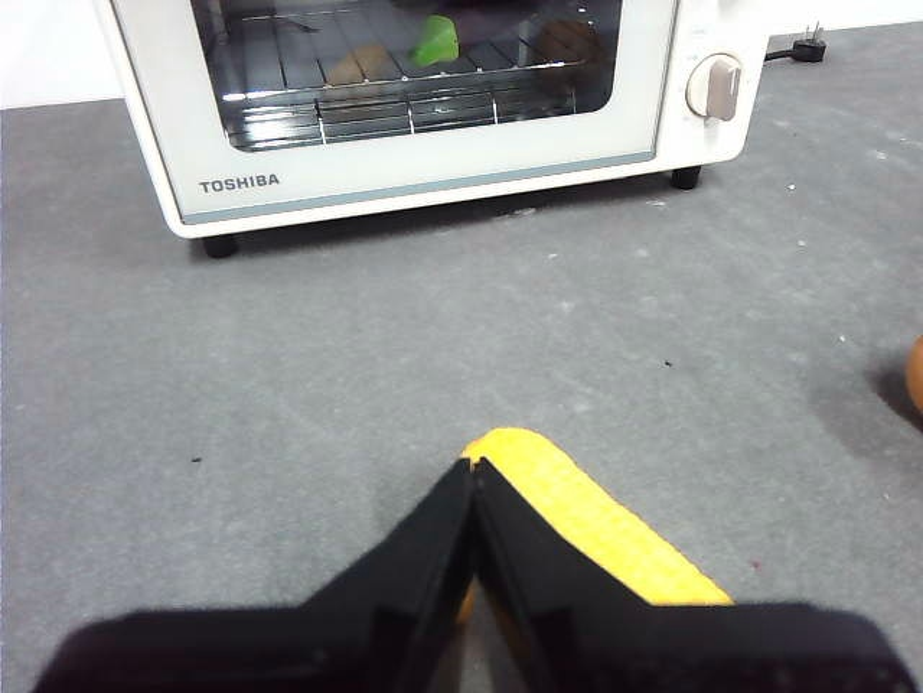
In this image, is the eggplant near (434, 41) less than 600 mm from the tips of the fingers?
Yep
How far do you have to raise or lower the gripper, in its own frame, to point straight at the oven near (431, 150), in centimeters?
4.4 cm up
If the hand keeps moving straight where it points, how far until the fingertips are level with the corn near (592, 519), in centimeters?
5.0 cm
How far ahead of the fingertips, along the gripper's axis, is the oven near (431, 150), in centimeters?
29.4 cm
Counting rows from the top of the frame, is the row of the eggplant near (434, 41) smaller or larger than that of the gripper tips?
Smaller
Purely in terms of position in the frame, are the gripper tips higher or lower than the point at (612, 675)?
Higher
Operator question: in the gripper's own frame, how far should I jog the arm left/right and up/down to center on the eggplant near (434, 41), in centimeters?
2.1 cm left, 10.1 cm up
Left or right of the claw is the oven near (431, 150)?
Left
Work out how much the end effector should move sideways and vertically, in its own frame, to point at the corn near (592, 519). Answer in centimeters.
3.2 cm right, 3.8 cm down
